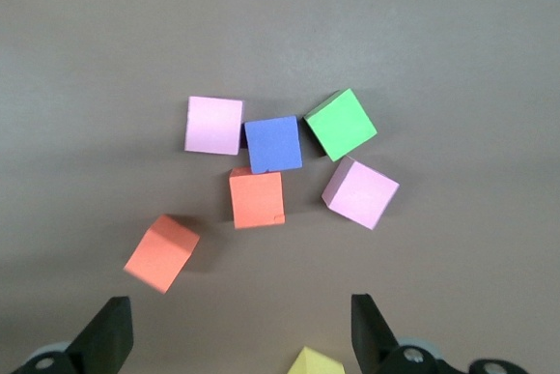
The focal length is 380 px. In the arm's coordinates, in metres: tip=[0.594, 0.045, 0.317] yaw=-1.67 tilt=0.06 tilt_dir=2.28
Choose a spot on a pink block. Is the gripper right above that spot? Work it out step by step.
Pink block: at (357, 192)
Where the gripper would land: (264, 180)
Gap right in the picture ≈ 0.107 m
Gap up in the picture ≈ -0.015 m
Picture right, in the arm's axes = (cos(yaw), sin(yaw)) = (cos(-1.67), sin(-1.67)) = (-0.099, -0.995)
Picture up, in the arm's axes = (-sin(yaw), cos(yaw)) = (0.995, -0.099)
Move = gap right × picture right + gap up × picture up = 0.107 × (-0.099, -0.995) + (-0.015) × (0.995, -0.099) = (-0.026, -0.105) m
Target = tip + move = (0.594, 0.045) + (-0.026, -0.105) = (0.568, -0.060) m
Length of the move = √((-0.026)² + (-0.105)²) = 0.108 m
Lined up (within 0.02 m)? 0.108 ≥ 0.02, so no
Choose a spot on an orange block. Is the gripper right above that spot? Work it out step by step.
Orange block: at (164, 249)
Where the gripper would land: (264, 180)
Gap right in the picture ≈ -0.119 m
Gap up in the picture ≈ -0.082 m
Picture right, in the arm's axes = (cos(yaw), sin(yaw)) = (cos(-1.67), sin(-1.67)) = (-0.099, -0.995)
Picture up, in the arm's axes = (-sin(yaw), cos(yaw)) = (0.995, -0.099)
Move = gap right × picture right + gap up × picture up = -0.119 × (-0.099, -0.995) + (-0.082) × (0.995, -0.099) = (-0.070, 0.127) m
Target = tip + move = (0.594, 0.045) + (-0.070, 0.127) = (0.524, 0.172) m
Length of the move = √((-0.070)² + 0.127²) = 0.145 m
Lined up (within 0.02 m)? 0.145 ≥ 0.02, so no
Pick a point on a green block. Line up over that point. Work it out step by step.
Green block: at (340, 124)
Where the gripper would land: (264, 180)
Gap right in the picture ≈ 0.085 m
Gap up in the picture ≈ 0.063 m
Picture right, in the arm's axes = (cos(yaw), sin(yaw)) = (cos(-1.67), sin(-1.67)) = (-0.099, -0.995)
Picture up, in the arm's axes = (-sin(yaw), cos(yaw)) = (0.995, -0.099)
Move = gap right × picture right + gap up × picture up = 0.085 × (-0.099, -0.995) + 0.063 × (0.995, -0.099) = (0.054, -0.091) m
Target = tip + move = (0.594, 0.045) + (0.054, -0.091) = (0.648, -0.046) m
Length of the move = √(0.054² + (-0.091)²) = 0.106 m
Already lined up (within 0.02 m)? 0.106 ≥ 0.02, so no
